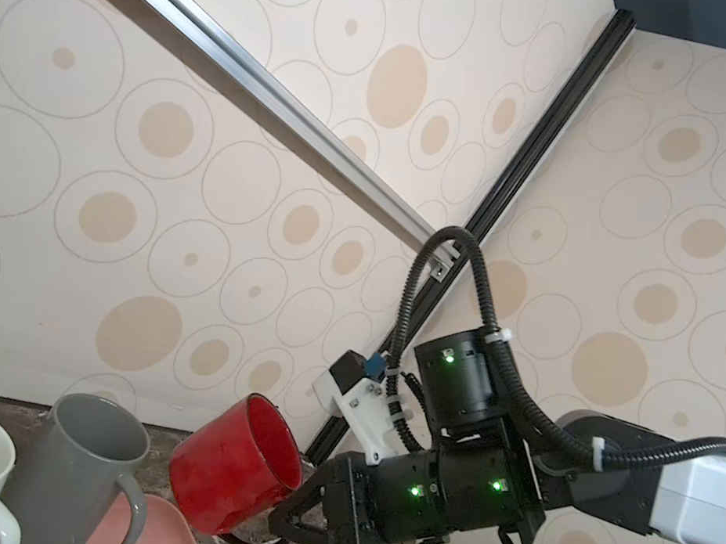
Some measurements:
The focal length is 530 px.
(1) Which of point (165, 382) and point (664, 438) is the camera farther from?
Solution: Point (165, 382).
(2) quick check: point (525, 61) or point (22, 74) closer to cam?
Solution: Point (22, 74).
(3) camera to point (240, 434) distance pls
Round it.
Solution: Approximately 43 centimeters.
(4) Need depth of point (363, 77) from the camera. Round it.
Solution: Approximately 69 centimeters.
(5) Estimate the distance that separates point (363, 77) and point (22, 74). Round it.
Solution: Approximately 37 centimeters.
